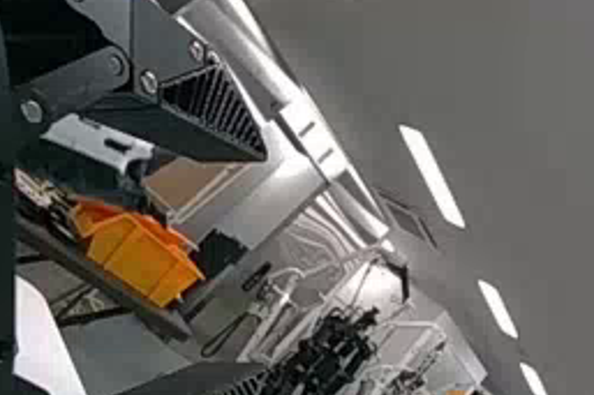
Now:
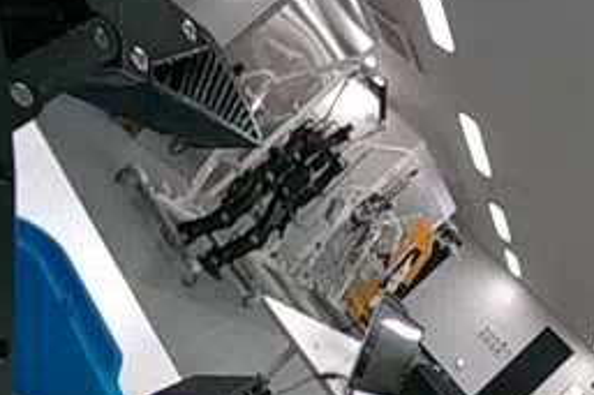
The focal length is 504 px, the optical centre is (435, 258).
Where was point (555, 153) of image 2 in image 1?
[580, 308]
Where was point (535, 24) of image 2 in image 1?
[538, 195]
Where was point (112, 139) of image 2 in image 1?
[146, 349]
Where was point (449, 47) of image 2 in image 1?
[460, 223]
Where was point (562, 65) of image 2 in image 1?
[571, 227]
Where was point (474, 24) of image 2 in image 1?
[481, 201]
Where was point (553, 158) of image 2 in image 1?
[578, 312]
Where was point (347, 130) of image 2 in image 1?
[373, 313]
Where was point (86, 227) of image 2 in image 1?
out of view
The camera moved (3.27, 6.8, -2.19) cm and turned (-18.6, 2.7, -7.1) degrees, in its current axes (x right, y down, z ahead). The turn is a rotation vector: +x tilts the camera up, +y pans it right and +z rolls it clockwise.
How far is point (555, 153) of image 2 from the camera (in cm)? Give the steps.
In image 1: (580, 308)
Lens distortion: small
With the camera's turn undone = (580, 308) rotated by (18.6, -2.7, 7.1) degrees = (559, 159)
Disparity in y = 159 - 153 = 6 px, too small to triangulate
Depth by eye ≈ 453.5 cm
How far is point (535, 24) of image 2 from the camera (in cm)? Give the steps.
In image 1: (538, 195)
Lens distortion: small
With the camera's turn undone = (538, 195) rotated by (18.6, -2.7, 7.1) degrees = (540, 31)
Disparity in y = 31 - 24 = 7 px, too small to triangulate
Depth by eye ≈ 335.0 cm
